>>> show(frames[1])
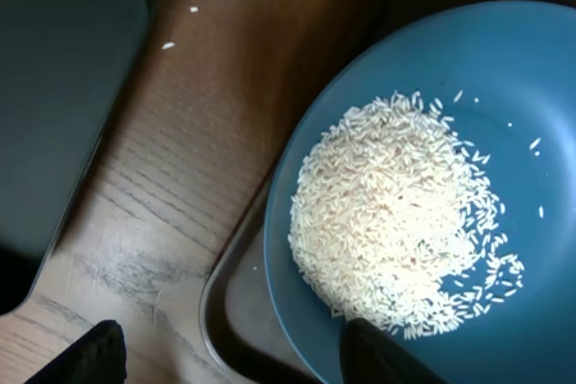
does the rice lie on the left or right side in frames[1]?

right

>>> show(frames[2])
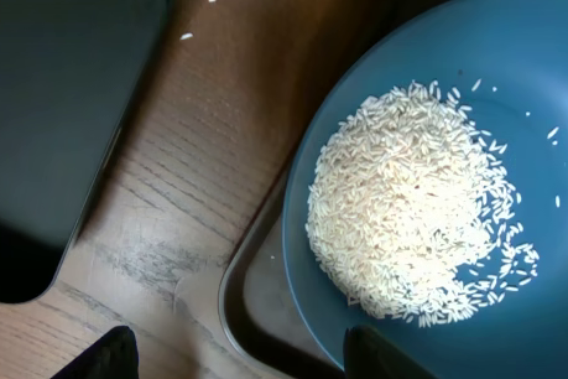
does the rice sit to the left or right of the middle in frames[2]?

right

